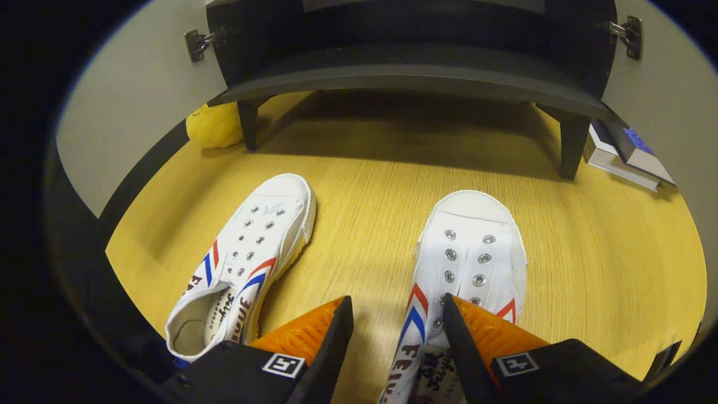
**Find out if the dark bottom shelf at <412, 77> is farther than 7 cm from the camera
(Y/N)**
Y.

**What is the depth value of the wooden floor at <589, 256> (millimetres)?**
Roughly 138 mm.

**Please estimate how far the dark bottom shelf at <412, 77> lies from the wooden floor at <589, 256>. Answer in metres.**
Around 0.254 m.

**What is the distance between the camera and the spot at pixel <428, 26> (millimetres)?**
Around 291 mm.

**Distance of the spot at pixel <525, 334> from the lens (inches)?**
Close to 2.8 in.

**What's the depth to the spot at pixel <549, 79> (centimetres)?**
About 15.2 cm from the camera.

